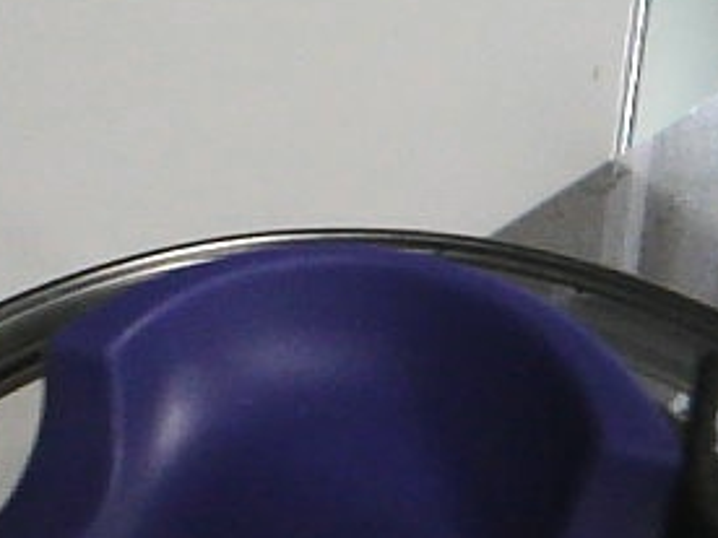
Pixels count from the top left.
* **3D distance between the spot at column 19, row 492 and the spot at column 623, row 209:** 69.4 cm
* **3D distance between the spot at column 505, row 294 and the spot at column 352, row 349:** 1.5 cm
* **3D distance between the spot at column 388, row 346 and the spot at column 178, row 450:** 2.2 cm
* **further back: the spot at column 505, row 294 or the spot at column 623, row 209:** The spot at column 623, row 209
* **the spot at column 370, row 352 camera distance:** 11.9 cm
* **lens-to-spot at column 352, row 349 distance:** 11.9 cm
